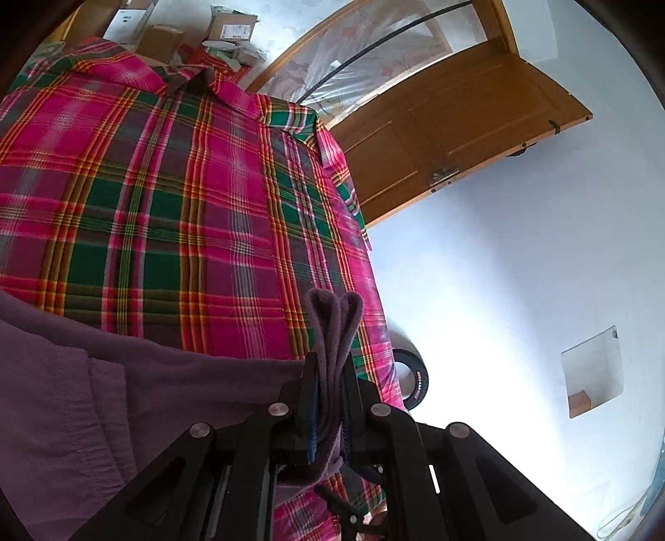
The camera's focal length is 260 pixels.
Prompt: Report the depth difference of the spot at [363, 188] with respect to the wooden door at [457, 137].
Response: About 38.2cm

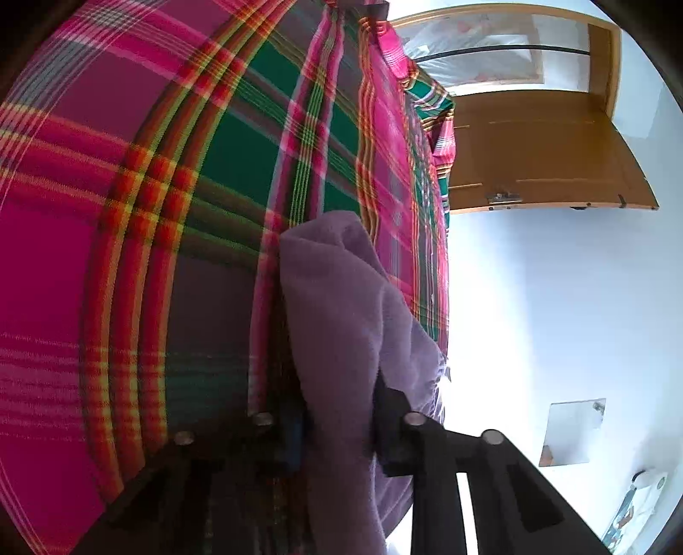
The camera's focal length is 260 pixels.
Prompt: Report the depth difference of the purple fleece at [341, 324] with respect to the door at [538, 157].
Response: About -85.4cm

